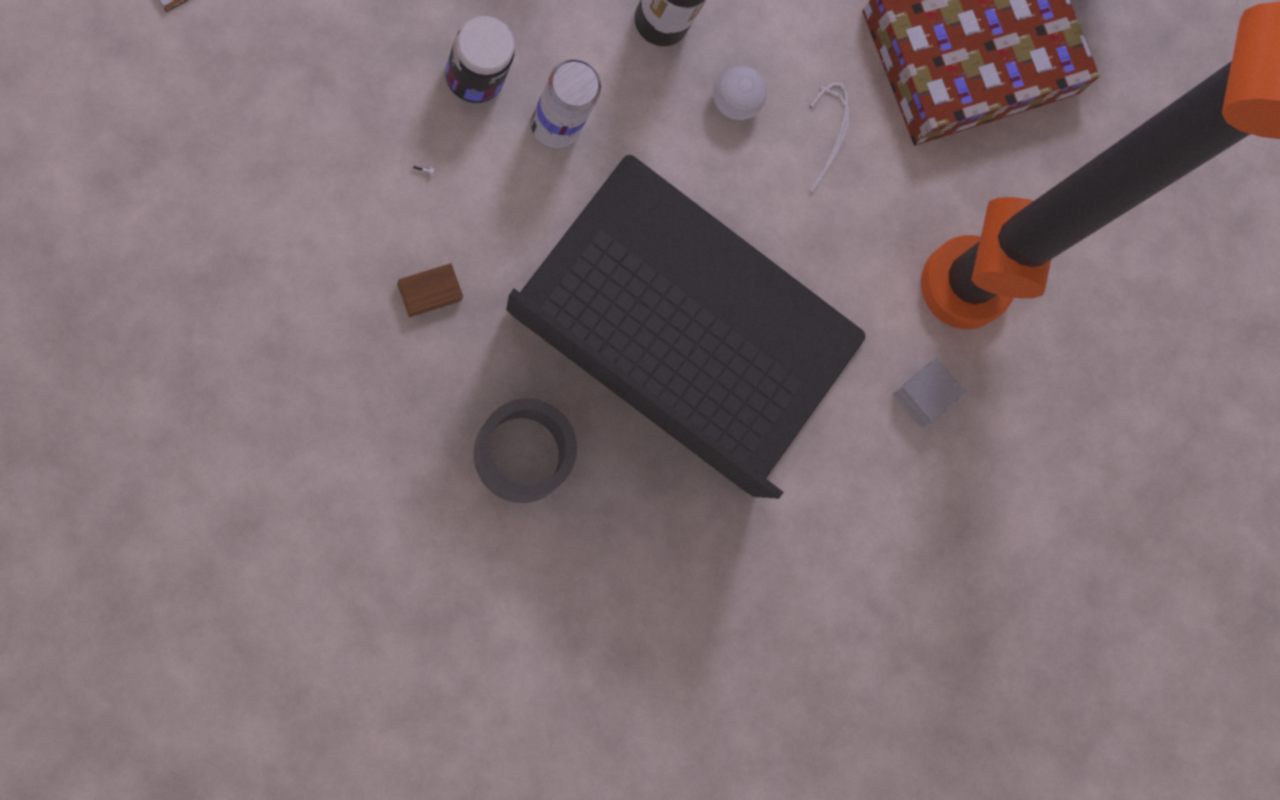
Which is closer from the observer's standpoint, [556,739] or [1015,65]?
[556,739]

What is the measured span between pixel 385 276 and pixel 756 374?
39.4 centimetres

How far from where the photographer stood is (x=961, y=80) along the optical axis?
2.328m

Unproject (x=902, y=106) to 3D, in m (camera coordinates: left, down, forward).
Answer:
(-0.283, -0.316, 2.364)

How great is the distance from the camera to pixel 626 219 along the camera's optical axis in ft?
7.479

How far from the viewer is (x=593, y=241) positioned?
226.7 cm

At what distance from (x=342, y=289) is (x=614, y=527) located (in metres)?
0.366

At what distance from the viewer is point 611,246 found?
227.0 cm

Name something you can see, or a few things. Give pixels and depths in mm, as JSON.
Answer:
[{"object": "jar", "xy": [480, 59], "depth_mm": 2187}, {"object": "ball", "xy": [740, 92], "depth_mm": 2284}]

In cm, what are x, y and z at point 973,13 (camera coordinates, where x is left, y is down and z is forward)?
(-35.6, -41.3, 234.5)

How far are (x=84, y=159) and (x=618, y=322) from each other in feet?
1.839

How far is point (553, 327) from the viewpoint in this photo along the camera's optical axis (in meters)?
2.048

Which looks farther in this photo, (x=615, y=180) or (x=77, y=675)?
(x=615, y=180)

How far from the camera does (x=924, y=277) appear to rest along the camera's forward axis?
7.628 ft

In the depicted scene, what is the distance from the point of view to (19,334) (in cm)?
215.2

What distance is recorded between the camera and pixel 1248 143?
2.446 metres

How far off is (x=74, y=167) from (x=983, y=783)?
3.647ft
